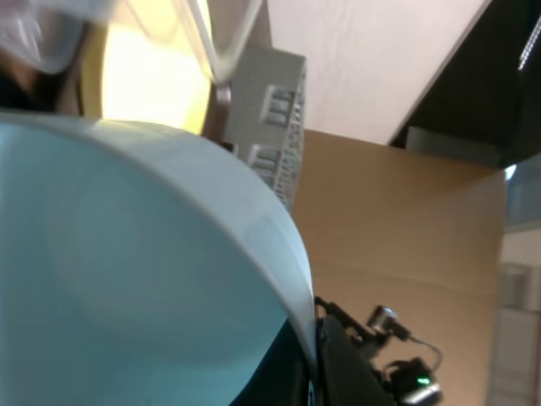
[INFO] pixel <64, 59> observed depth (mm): 221
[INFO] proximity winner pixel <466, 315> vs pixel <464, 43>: pixel <464, 43>
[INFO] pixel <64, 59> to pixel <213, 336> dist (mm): 180
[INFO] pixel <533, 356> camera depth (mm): 1628
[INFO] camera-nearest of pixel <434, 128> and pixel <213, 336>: pixel <213, 336>
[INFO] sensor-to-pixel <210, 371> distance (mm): 148
